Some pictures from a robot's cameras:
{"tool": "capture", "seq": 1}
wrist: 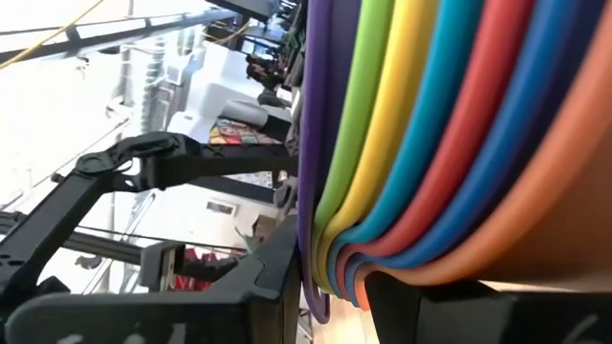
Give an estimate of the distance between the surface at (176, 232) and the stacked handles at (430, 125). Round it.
5.64 m
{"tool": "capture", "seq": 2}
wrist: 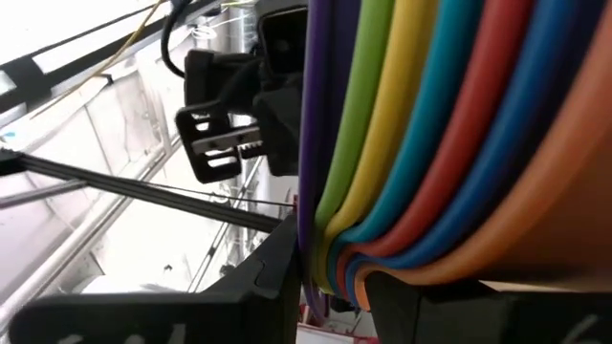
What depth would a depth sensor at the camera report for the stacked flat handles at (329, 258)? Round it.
0.09 m
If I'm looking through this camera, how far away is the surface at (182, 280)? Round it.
4.09 m
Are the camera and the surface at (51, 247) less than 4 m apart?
yep
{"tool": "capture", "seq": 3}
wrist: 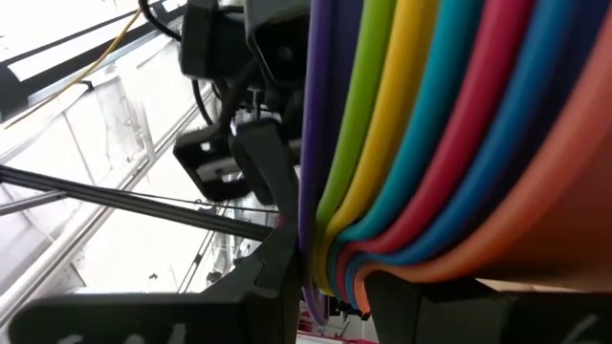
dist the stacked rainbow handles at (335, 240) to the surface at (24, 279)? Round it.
3.16 m
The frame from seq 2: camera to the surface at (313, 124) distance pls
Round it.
0.07 m
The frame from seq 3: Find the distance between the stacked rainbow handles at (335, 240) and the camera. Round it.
0.08 m
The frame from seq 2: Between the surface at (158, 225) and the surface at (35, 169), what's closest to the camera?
the surface at (35, 169)
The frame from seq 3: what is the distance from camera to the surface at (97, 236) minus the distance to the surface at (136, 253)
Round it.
-0.58 m
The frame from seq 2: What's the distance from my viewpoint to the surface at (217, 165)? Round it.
0.24 m
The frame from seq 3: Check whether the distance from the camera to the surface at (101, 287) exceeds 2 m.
yep
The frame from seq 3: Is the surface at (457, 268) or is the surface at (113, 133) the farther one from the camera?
the surface at (113, 133)
